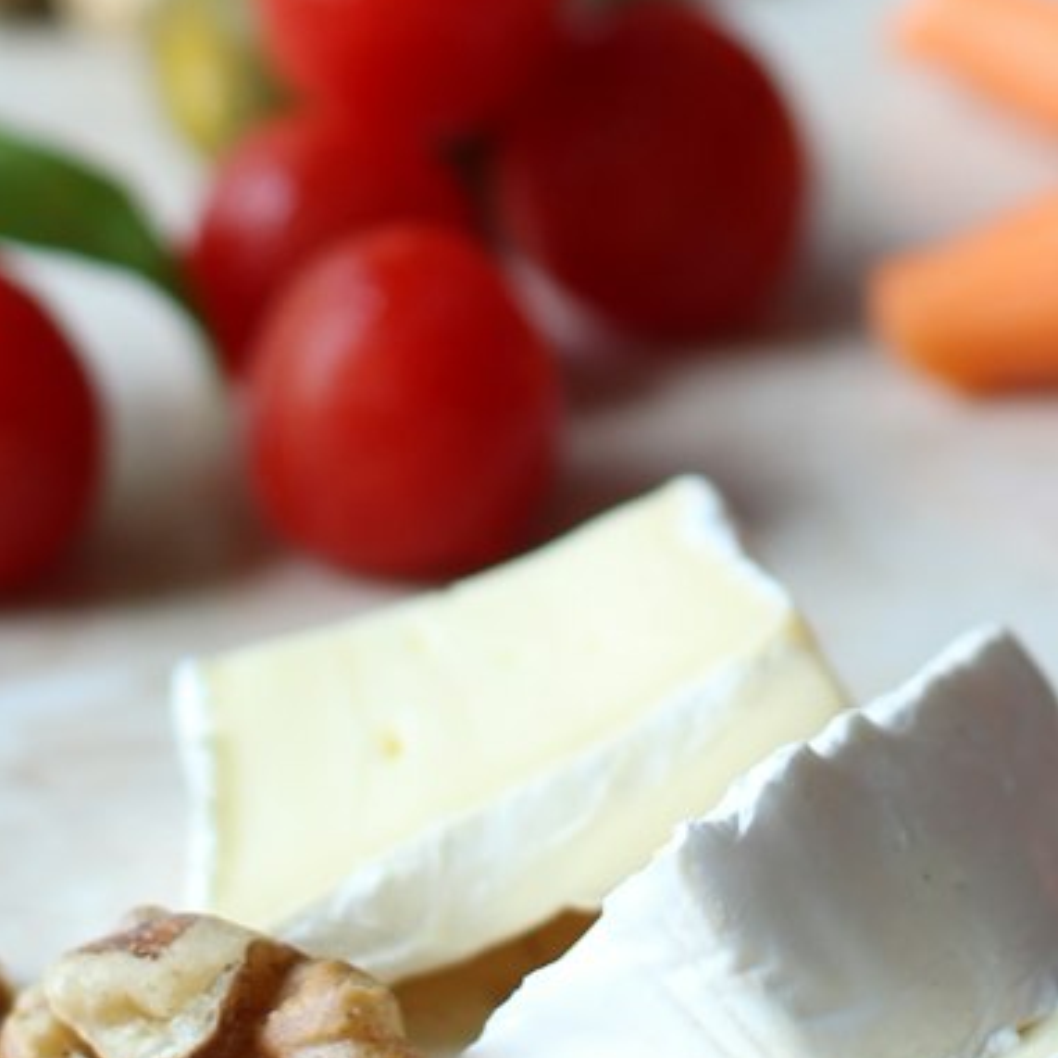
Query: What is the depth value of the second cheese slice located at (815, 951)?
a: 68.2 cm
b: 33.1 cm
Result: b
Query: Depth reading at the walnut half located at (259, 1037)?
a: 15.9 cm
b: 34.2 cm
Result: b
Query: please estimate depth for the cherry tomato located at (653, 170)
a: 204.2 cm
b: 19.4 cm
c: 42.6 cm
d: 93.2 cm
Result: c
Query: Find the depth of pixel (678, 190).
a: 156.6 cm
b: 22.2 cm
c: 42.6 cm
d: 81.7 cm
Result: c
Query: From where this photo was taken, how far away is pixel (76, 623)?
a: 67.5 cm
b: 40.0 cm
Result: b
